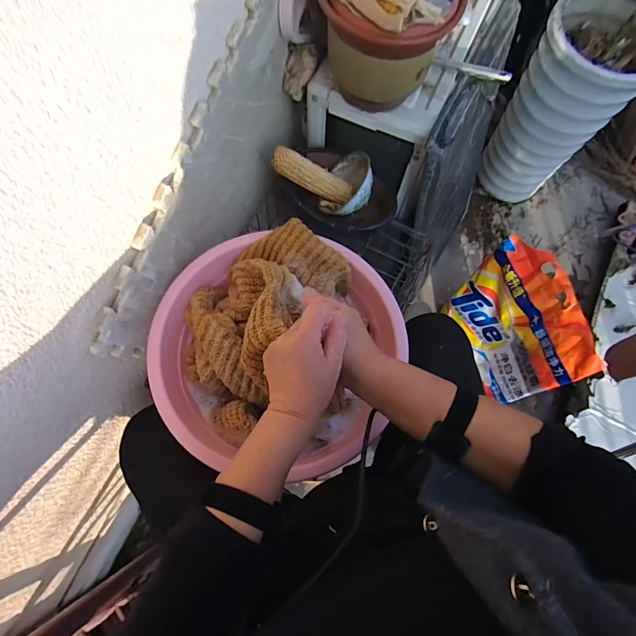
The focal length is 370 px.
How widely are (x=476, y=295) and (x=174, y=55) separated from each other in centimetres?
78.8

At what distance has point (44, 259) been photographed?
1.265 ft

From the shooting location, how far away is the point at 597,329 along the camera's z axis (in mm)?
1063

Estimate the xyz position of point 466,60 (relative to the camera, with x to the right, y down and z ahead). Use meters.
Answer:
(0.258, -0.441, 0.689)

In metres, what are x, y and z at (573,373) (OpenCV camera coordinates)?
(0.496, 0.112, 0.710)

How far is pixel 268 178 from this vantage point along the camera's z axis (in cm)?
76.8

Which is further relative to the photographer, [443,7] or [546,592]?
[443,7]

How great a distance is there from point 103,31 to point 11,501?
1.794 feet

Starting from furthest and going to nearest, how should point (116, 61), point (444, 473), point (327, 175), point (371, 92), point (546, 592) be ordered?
point (327, 175) → point (371, 92) → point (116, 61) → point (444, 473) → point (546, 592)

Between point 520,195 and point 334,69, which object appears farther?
point 520,195

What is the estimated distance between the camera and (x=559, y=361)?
0.74 metres

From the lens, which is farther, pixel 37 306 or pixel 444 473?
pixel 37 306

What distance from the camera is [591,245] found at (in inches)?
47.10

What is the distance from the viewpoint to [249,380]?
51.2 cm

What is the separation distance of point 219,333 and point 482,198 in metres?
1.13

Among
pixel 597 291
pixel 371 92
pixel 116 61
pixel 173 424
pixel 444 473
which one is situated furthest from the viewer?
pixel 597 291

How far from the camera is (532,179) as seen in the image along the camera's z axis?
1.16 metres

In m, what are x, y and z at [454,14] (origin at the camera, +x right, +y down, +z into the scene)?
(0.176, -0.385, 0.517)

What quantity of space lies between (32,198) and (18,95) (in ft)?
0.27

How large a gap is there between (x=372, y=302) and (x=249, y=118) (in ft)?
1.19

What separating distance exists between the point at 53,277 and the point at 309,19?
605 mm

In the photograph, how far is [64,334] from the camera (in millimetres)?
450

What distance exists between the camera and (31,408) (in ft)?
1.45
